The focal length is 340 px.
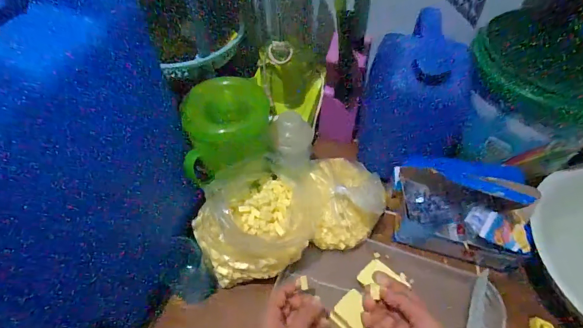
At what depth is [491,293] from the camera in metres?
0.486

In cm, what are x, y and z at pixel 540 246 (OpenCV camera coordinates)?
(57.5, 19.1, 78.7)

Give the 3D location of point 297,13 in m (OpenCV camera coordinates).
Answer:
(0.011, -0.269, 0.607)

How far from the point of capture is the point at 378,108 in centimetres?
62.8

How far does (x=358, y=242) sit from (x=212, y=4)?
452 millimetres

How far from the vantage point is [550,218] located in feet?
2.495

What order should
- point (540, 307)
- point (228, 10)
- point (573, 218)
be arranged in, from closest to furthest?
point (540, 307) < point (228, 10) < point (573, 218)

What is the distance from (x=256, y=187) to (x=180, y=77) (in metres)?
0.219

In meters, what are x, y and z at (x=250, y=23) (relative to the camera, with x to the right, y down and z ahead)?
(-0.072, -0.248, 0.600)

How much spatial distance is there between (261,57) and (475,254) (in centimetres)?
47.7

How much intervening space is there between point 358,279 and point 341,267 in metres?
0.044

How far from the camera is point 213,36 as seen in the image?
1.898 feet

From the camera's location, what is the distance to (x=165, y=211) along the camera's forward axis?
19.28 inches

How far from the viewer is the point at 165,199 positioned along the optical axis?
49.4cm

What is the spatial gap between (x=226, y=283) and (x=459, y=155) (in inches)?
16.62

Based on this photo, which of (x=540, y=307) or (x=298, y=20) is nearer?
(x=540, y=307)

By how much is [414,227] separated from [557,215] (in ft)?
1.464

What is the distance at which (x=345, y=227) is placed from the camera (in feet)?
1.736

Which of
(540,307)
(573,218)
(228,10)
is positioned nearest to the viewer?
(540,307)

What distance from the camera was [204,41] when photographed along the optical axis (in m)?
0.572

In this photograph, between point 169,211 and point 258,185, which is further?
point 258,185

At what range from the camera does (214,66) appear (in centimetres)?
59.4

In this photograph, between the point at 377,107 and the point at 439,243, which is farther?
the point at 377,107
